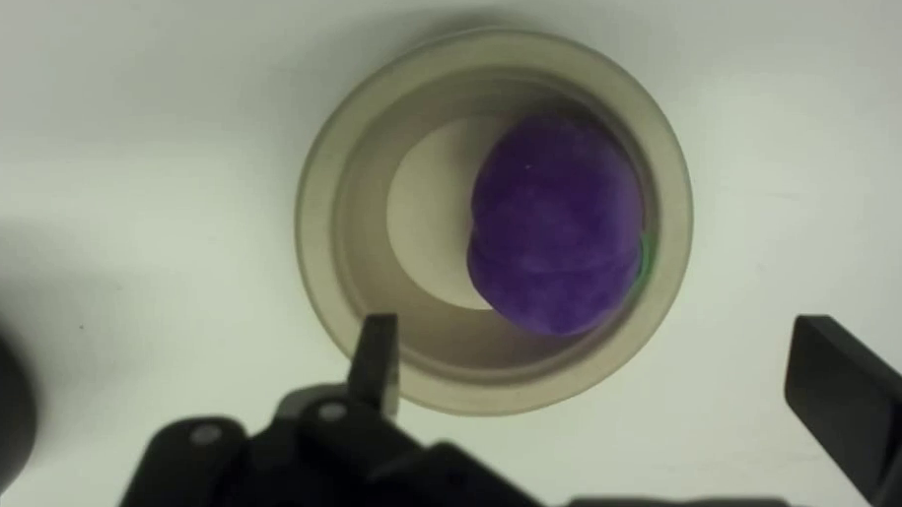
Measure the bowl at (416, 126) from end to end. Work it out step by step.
Actual size ≈ 15.6 cm
Opposite edges: (296, 222), (691, 222)
Size in pixels = 691 - 296 = 395 px
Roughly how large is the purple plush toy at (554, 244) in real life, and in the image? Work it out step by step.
Actual size ≈ 8.3 cm
Opposite edges: (552, 334), (559, 116)
Size in pixels = √((559 - 552)² + (334 - 116)²) = 218 px
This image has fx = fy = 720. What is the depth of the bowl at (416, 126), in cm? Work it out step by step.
Depth = focal length × actual size / size in pixels = 720 × 15.6 / 395 = 28.4 cm
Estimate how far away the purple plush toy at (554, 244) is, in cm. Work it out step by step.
Depth = focal length × actual size / size in pixels = 720 × 8.3 / 218 = 27.4 cm
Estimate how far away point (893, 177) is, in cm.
32.5
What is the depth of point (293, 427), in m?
0.113
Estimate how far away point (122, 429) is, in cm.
34.4
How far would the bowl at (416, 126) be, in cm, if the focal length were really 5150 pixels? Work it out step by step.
Depth = focal length × actual size / size in pixels = 5150 × 15.6 / 395 = 203.4 cm
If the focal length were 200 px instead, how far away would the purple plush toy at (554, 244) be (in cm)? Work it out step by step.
Depth = focal length × actual size / size in pixels = 200 × 8.3 / 218 = 7.6 cm
